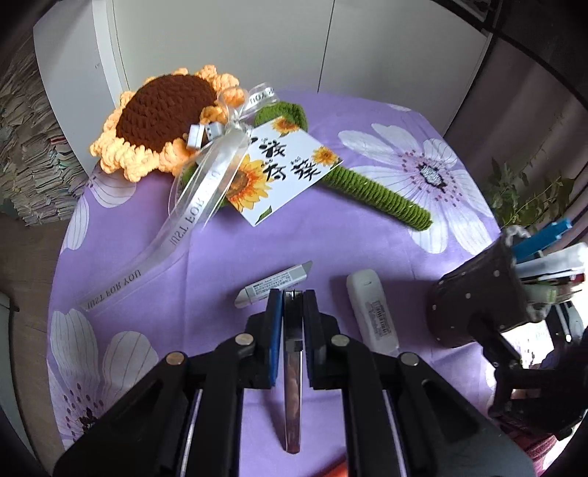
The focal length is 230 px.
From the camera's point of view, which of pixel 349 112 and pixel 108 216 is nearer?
pixel 108 216

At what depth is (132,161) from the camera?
0.170m

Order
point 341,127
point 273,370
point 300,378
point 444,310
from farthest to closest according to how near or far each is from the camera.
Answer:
point 341,127, point 444,310, point 300,378, point 273,370

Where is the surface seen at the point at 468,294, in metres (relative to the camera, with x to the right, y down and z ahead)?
(0.120, 0.038, 0.118)

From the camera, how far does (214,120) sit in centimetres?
19.0

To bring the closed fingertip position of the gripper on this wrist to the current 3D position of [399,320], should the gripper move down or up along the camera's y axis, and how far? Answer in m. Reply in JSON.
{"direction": "down", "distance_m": 0.032}

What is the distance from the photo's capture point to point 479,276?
11.1 centimetres

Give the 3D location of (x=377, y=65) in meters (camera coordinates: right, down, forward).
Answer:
(0.222, -0.474, 0.445)

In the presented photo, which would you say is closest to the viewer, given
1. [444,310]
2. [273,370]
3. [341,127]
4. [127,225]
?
[273,370]

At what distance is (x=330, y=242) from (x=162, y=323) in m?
0.152

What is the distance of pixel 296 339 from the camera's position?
0.373 ft

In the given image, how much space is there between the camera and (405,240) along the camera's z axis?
0.665 ft

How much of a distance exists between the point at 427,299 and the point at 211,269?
0.184 metres

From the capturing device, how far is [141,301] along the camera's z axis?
0.147 metres

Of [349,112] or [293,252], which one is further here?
[349,112]

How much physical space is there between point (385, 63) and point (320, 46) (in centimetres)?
19.1

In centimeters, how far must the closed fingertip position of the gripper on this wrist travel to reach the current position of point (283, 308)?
1.6

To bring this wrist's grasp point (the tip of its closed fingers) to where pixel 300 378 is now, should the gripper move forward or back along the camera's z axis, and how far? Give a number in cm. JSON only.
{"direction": "back", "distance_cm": 2.0}

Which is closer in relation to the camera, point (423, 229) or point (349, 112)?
point (423, 229)

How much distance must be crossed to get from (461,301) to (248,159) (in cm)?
20.8

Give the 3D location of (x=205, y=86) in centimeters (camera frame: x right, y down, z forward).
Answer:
(-10.5, -18.0, 20.4)

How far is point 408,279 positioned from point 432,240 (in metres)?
0.061

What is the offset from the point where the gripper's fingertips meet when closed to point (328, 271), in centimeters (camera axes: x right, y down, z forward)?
(2.7, -0.9, 4.8)

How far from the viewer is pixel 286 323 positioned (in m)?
0.116

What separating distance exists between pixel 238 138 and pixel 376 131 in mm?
224

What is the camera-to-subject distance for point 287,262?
0.587ft

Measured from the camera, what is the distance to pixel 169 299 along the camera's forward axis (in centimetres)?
15.2
